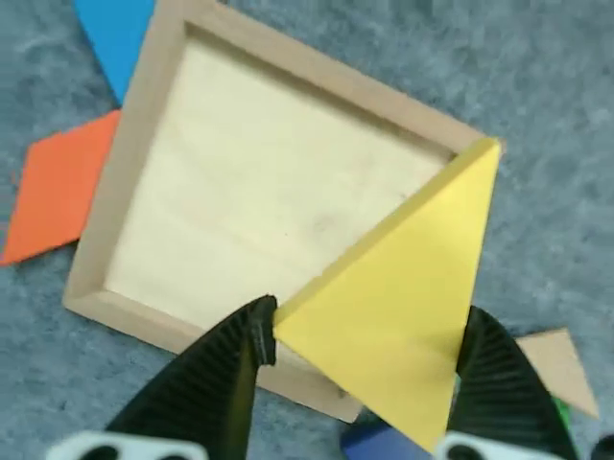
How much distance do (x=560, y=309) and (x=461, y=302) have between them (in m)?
0.09

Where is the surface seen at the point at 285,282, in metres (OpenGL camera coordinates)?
(-0.012, -0.020, -0.164)

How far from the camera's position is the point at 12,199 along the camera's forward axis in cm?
16.3

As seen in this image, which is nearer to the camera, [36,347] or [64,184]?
[64,184]

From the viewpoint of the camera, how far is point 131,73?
14.2 cm

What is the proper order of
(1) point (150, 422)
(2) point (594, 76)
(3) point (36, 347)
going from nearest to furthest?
(1) point (150, 422), (2) point (594, 76), (3) point (36, 347)

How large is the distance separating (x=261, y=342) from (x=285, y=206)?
2.45 inches

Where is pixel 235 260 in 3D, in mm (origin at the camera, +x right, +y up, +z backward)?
(-31, -11, -163)

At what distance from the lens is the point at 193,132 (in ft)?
0.50

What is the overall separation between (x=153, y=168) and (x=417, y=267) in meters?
0.10

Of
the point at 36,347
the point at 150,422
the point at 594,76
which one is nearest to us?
the point at 150,422

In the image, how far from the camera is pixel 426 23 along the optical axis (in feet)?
0.47

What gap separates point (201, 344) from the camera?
10.0 cm

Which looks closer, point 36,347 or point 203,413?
point 203,413

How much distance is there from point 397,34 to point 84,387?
0.609 feet

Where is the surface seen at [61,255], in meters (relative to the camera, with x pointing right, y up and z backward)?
(-0.098, -0.010, -0.167)

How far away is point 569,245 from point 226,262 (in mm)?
128

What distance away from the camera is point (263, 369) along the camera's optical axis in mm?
169

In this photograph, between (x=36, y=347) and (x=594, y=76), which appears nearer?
(x=594, y=76)

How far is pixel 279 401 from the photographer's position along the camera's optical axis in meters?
0.18

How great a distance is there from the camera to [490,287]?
16.6 cm

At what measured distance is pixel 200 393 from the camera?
8.7 centimetres

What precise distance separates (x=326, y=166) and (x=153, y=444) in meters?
0.10
